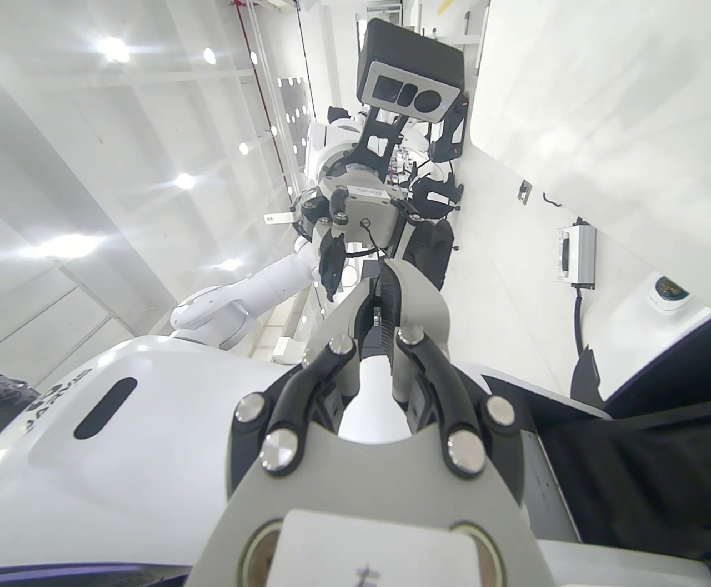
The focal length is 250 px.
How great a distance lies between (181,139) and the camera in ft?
15.302

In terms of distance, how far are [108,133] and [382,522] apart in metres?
5.825

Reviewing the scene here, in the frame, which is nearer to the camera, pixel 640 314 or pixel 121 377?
pixel 121 377

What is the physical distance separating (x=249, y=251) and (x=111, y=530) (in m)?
6.897

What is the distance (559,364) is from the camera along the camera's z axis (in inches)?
48.04

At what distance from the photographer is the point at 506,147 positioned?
0.385 meters

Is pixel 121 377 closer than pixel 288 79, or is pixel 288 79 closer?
pixel 121 377

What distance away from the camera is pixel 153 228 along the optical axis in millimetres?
4301

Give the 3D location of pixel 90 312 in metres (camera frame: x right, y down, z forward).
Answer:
(-4.372, 0.574, 3.782)

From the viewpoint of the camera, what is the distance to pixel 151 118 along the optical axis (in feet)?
13.762

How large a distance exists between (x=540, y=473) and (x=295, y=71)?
27.196 feet

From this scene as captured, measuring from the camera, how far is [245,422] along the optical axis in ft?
0.215

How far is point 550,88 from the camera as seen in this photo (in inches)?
11.22

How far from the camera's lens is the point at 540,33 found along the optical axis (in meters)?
0.304

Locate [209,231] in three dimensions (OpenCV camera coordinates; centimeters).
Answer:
(-359.3, -92.0, 528.2)

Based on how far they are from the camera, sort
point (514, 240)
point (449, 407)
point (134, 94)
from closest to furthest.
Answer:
1. point (449, 407)
2. point (514, 240)
3. point (134, 94)

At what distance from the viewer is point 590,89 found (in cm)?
22.9

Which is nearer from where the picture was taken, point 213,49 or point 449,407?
point 449,407

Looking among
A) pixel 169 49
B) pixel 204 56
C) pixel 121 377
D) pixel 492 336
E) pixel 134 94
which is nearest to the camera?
pixel 121 377

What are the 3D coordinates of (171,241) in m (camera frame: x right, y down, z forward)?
(-3.812, -0.611, 4.585)

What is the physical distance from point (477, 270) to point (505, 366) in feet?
2.902

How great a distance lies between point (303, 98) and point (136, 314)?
20.356ft

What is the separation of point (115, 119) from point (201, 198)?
157.4 cm
